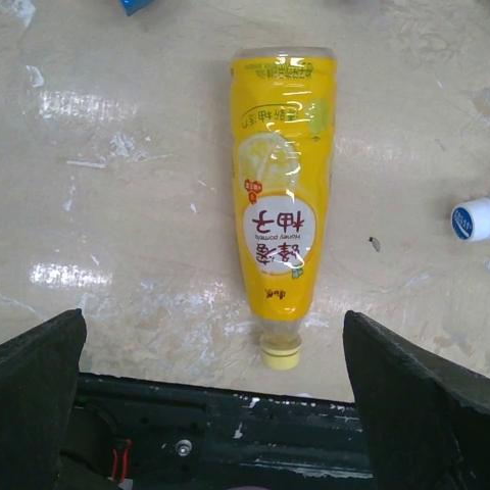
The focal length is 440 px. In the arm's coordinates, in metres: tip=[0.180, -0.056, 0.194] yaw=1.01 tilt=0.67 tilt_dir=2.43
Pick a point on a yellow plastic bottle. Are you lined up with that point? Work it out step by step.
Yellow plastic bottle: at (283, 91)
Spot straight below the gripper: (194, 235)
Error right in the picture ≈ 0.047 m
Error up in the picture ≈ 0.094 m
Picture right, in the arm's axes = (cos(yaw), sin(yaw)) = (cos(1.01), sin(1.01)) = (0.532, 0.847)
Picture up, in the arm's axes = (-sin(yaw), cos(yaw)) = (-0.847, 0.532)
Move = error right × picture right + error up × picture up = 0.047 × (0.532, 0.847) + 0.094 × (-0.847, 0.532) = (-0.055, 0.090) m
Goal = tip + move = (0.180, -0.056) + (-0.055, 0.090) = (0.125, 0.034) m
Distance to move = √((-0.055)² + 0.090²) = 0.105 m
Lined up (within 0.02 m)? 0.105 ≥ 0.02, so no
